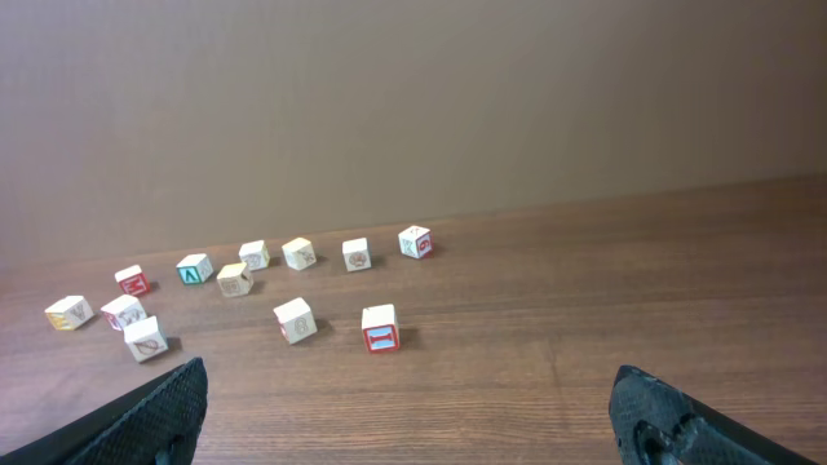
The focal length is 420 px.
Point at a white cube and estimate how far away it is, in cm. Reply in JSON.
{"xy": [293, 314], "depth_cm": 41.0}
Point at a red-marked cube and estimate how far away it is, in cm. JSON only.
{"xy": [380, 327], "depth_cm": 37.4}
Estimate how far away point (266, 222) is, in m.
0.66
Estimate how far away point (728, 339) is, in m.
0.33
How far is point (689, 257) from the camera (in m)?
0.44
